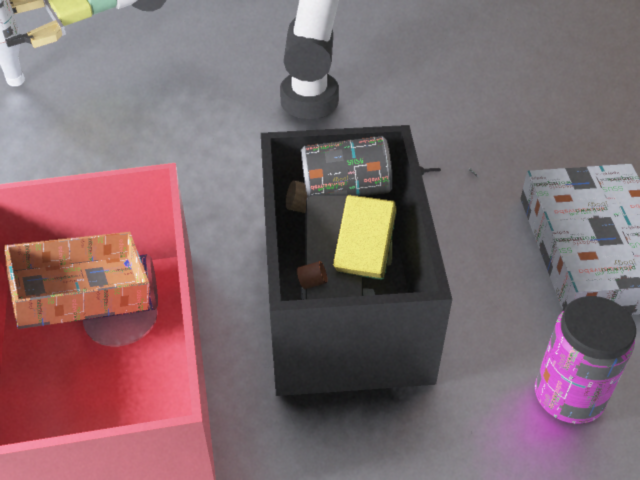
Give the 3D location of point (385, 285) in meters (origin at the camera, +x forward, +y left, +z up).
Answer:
(1.123, -0.090, -0.063)

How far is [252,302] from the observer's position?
1.107 meters

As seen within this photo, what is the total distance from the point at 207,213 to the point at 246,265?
12.1 cm

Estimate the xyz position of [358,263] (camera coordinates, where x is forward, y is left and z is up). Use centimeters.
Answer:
(97.2, -4.6, -2.8)

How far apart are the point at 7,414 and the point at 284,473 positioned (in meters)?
0.345

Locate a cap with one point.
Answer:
[312,275]

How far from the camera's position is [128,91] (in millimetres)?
1424

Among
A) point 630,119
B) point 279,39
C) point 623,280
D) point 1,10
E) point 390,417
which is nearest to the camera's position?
point 390,417

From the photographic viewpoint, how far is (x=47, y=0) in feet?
4.449

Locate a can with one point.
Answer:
[348,167]

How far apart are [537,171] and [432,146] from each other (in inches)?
7.63

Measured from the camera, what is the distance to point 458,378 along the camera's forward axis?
1.025 meters

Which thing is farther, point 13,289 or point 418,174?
point 418,174

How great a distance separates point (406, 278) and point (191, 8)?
2.606ft

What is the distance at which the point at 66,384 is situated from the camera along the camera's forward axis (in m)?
1.015

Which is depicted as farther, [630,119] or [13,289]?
[630,119]

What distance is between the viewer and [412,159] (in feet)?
3.443

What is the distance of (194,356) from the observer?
84.2 centimetres

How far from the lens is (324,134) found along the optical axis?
1.083 metres
